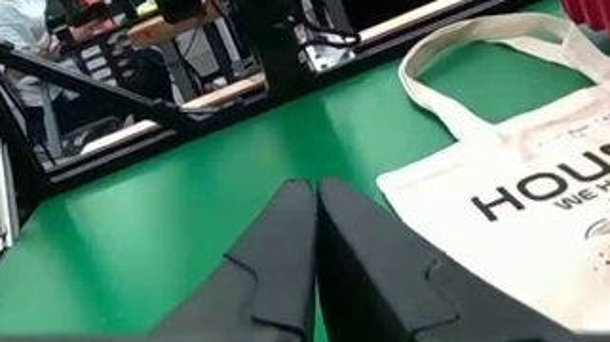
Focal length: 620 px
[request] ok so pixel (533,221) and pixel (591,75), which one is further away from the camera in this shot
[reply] pixel (591,75)
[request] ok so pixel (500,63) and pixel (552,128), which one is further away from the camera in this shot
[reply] pixel (500,63)
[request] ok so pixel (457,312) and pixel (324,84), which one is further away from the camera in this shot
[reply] pixel (324,84)
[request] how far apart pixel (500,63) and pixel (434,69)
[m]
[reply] 0.076 m
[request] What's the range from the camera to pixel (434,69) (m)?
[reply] 0.684 m
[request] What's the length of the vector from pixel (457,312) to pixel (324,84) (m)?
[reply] 0.722 m
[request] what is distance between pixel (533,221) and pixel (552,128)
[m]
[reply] 0.114 m
